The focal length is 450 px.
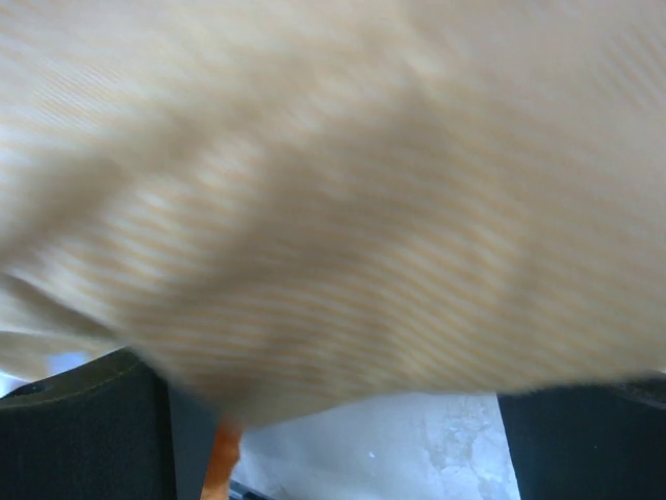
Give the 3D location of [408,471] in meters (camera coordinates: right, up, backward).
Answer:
(0.058, -0.169, -0.337)

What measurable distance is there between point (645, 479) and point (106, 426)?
0.279 feet

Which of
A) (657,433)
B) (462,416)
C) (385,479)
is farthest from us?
(385,479)

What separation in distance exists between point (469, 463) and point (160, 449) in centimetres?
24.5

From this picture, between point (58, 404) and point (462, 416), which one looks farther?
point (462, 416)

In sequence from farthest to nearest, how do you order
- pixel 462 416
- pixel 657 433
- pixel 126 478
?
pixel 462 416, pixel 126 478, pixel 657 433

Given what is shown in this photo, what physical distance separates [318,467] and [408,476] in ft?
0.474

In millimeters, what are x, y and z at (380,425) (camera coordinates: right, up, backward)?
(38, -139, -354)

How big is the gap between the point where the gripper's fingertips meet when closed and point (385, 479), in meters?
0.278

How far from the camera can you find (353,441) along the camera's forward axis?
38.9 cm

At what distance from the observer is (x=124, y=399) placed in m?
0.082

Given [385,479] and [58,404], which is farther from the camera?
[385,479]

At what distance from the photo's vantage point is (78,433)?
6.9cm

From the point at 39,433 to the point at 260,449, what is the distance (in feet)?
1.851

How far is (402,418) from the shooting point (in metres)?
0.329

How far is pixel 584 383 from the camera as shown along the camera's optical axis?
8.2 cm

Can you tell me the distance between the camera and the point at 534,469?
0.103 m

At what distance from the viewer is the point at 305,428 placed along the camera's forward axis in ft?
1.506

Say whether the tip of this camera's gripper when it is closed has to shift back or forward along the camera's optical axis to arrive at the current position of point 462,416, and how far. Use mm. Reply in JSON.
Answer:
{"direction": "forward", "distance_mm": 131}

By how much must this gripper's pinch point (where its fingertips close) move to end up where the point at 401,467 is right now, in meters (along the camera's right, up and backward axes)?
(0.044, -0.151, -0.195)

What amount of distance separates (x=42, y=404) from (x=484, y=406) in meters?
0.250

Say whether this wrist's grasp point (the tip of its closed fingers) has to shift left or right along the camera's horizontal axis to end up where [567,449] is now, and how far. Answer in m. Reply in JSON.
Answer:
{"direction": "right", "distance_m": 0.038}

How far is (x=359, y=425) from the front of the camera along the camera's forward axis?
378mm

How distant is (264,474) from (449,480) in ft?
1.150

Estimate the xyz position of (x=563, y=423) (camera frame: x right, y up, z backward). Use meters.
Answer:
(0.047, -0.035, -0.087)

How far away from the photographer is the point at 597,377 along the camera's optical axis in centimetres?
8.1
